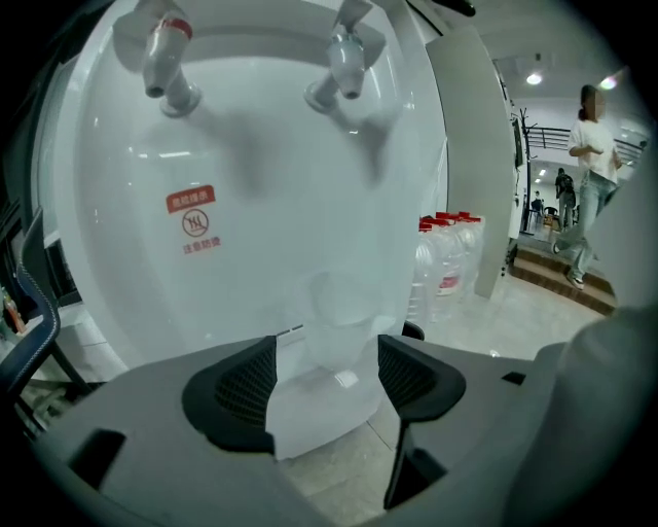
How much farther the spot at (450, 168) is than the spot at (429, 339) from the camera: 200 millimeters.
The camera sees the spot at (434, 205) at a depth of 939 millimeters.
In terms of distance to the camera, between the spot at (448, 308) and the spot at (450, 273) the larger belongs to the spot at (448, 308).
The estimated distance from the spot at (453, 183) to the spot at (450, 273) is 667 millimeters.
